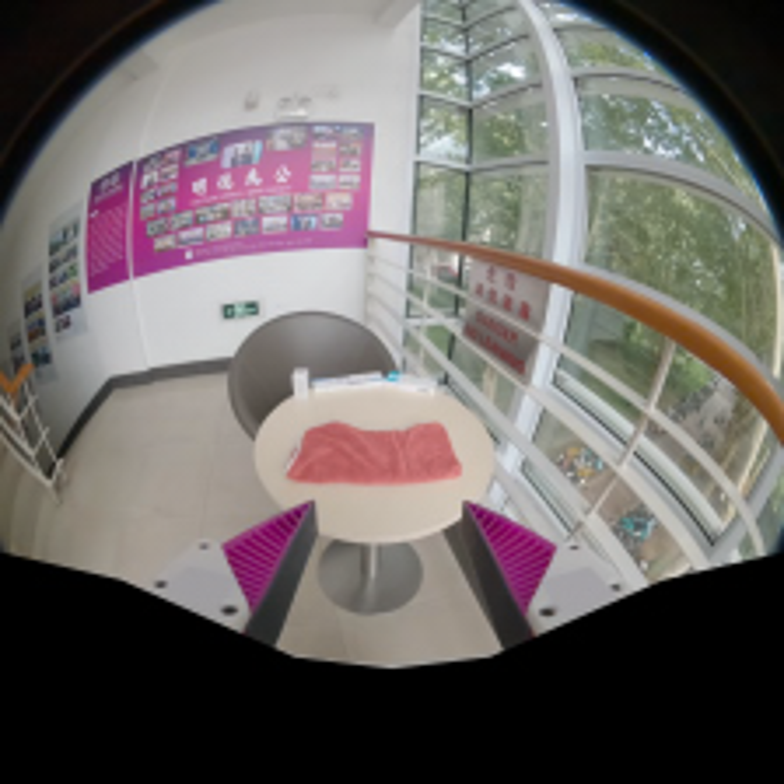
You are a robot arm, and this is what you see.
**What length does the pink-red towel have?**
35.8 centimeters

